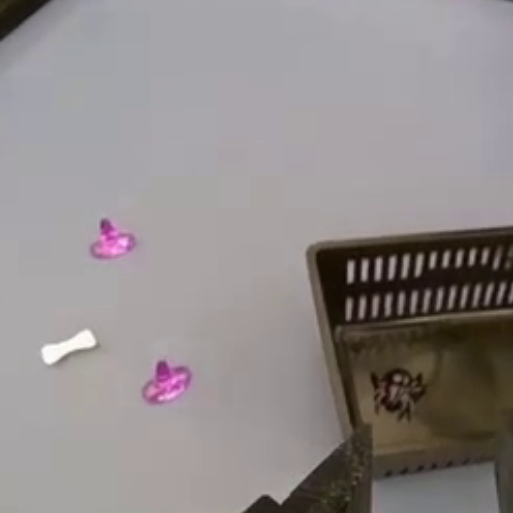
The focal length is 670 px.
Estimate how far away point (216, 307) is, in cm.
35.4
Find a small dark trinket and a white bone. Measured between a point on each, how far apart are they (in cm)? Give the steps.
Small dark trinket: pixel (398, 387), depth: about 32.9 cm
White bone: pixel (85, 340), depth: about 33.1 cm
Difference across the image: about 15.6 cm
Depth difference = 33.1 - 32.9 = 0.2 cm
Total distance = sqrt(difference across the image^2 + depth difference^2) = sqrt(15.6^2 + 0.2^2) = 15.6 cm
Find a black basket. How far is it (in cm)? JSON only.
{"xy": [485, 323], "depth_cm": 35.9}
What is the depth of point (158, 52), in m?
0.495
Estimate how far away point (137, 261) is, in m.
0.368
